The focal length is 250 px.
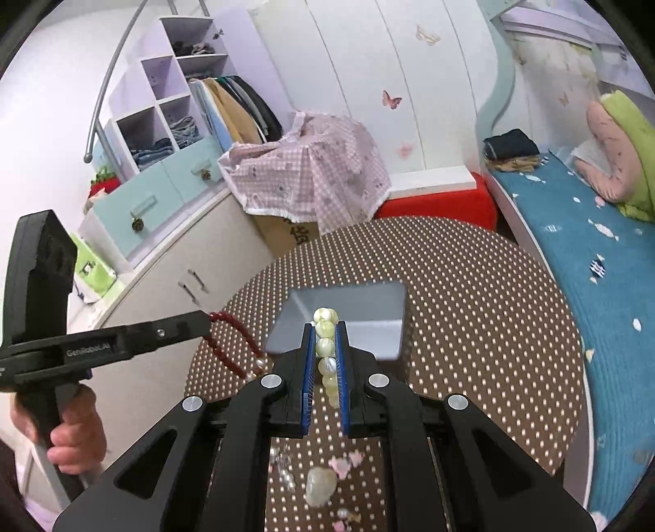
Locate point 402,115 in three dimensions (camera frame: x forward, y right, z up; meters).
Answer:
(1.277, 0.484, 0.960)

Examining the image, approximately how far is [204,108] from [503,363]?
1.49m

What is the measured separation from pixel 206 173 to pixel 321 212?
0.60m

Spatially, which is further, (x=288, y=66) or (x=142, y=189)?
(x=288, y=66)

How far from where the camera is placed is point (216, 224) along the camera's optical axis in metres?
1.02

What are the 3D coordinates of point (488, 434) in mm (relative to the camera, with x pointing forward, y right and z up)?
(49, 47, -45)

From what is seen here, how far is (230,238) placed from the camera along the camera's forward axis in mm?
1091

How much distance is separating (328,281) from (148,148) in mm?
1048

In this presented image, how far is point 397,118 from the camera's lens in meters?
1.30

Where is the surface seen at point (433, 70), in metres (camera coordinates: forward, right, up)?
(1.008, 0.639, 1.173)

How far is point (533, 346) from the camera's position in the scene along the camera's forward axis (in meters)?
0.20

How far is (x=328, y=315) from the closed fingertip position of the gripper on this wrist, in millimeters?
14

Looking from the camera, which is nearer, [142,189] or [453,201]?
[142,189]

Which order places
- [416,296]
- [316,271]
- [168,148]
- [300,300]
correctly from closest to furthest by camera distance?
[300,300]
[416,296]
[316,271]
[168,148]

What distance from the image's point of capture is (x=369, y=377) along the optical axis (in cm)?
8.0

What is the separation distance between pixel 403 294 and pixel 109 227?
0.95 m

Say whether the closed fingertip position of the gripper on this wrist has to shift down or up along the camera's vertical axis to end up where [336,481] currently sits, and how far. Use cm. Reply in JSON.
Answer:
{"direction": "down", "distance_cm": 15.5}

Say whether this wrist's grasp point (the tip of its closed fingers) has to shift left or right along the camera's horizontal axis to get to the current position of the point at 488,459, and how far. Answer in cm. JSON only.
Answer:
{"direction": "right", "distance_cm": 4.5}

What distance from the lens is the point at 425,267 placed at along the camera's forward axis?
14.08 inches

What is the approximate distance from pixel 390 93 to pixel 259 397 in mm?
1642

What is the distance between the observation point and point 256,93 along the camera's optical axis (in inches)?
50.68

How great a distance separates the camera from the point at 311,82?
125.7 centimetres

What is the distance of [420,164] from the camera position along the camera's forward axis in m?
1.46

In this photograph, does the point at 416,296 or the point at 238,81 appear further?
the point at 238,81

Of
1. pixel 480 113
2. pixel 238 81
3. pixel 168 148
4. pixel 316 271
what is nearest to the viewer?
pixel 316 271

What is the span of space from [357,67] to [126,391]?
1903mm

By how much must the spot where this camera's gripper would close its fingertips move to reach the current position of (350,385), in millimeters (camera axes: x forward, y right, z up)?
(-50, 8, -1)
